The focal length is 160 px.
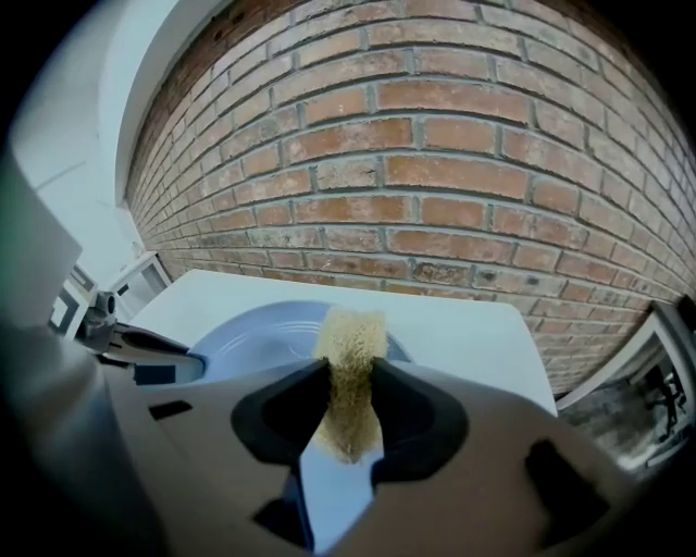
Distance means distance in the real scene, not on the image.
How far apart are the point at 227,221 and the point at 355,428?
1.827ft

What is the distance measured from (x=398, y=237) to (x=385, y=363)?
240mm

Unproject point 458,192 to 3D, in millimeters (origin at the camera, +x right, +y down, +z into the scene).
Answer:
(168, -134, 211)

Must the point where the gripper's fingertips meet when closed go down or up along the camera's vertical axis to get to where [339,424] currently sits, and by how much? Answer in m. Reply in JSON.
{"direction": "down", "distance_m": 0.053}

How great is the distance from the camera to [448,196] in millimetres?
220

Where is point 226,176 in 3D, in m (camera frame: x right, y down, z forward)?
(-0.314, -0.259, 0.322)

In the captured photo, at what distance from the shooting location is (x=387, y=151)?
0.696ft

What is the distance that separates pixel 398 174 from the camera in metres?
0.227

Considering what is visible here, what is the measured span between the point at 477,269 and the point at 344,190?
0.287 meters

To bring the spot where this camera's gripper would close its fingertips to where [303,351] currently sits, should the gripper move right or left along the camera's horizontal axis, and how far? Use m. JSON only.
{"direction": "left", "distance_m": 0.043}

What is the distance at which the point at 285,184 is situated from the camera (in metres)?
0.295

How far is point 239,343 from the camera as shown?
16.7cm

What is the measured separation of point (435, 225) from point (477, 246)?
8.7 centimetres

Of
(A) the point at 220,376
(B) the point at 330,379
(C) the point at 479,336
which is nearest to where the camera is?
(B) the point at 330,379

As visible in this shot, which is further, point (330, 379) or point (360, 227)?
point (360, 227)

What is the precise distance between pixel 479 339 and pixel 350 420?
0.164 meters

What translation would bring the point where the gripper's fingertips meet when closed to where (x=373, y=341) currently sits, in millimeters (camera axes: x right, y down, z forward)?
(23, -10, 1)

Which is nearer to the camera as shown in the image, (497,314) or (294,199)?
(497,314)

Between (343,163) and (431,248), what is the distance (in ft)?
0.700

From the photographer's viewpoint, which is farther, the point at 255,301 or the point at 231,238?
the point at 231,238

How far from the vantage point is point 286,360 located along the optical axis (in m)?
0.161

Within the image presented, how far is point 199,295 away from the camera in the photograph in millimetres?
298

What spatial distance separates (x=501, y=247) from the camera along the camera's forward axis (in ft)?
0.747

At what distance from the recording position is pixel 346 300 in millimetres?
238

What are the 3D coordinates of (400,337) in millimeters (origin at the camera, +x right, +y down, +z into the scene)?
(58, 68, 179)

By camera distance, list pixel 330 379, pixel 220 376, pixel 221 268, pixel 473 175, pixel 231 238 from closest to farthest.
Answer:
pixel 330 379, pixel 220 376, pixel 473 175, pixel 231 238, pixel 221 268

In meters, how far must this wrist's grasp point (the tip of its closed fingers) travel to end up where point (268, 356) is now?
0.108
